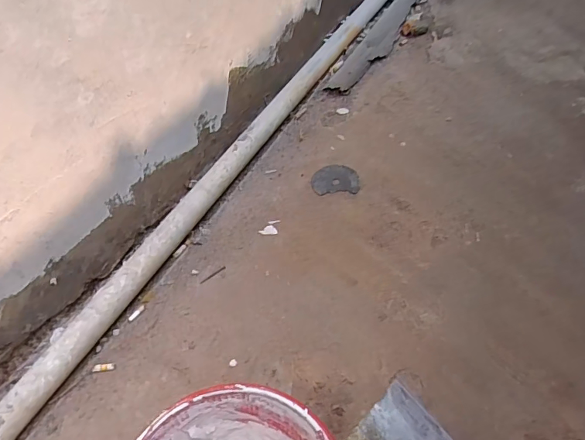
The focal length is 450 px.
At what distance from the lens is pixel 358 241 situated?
0.793 meters

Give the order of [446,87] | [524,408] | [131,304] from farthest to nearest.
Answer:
[446,87] > [131,304] > [524,408]

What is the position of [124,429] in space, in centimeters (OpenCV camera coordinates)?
(-22.8, 28.5, 61.1)

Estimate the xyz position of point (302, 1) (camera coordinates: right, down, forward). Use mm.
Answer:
(24, -502, 1035)

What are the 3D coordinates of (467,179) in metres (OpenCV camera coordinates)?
(0.346, -0.080, 0.885)

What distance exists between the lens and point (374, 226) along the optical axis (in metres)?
0.817

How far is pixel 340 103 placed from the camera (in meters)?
1.060

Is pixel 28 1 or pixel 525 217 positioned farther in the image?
pixel 525 217

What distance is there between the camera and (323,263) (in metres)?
0.768

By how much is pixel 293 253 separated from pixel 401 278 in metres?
0.188

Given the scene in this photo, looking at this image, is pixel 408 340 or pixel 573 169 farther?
pixel 573 169

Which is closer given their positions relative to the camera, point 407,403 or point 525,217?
point 407,403

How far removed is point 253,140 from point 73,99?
386 mm

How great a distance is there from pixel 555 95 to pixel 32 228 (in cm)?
104.6

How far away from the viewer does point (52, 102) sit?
1.887ft

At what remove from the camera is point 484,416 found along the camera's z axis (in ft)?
1.962

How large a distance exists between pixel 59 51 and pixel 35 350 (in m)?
0.441

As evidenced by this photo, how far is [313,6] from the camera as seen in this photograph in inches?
42.67

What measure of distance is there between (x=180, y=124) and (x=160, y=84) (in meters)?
0.089

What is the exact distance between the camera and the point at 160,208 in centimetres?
82.4

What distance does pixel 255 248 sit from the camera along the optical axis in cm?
79.7

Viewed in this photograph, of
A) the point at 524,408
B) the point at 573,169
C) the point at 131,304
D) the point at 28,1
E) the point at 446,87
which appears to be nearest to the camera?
the point at 28,1

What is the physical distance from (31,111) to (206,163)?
388 millimetres
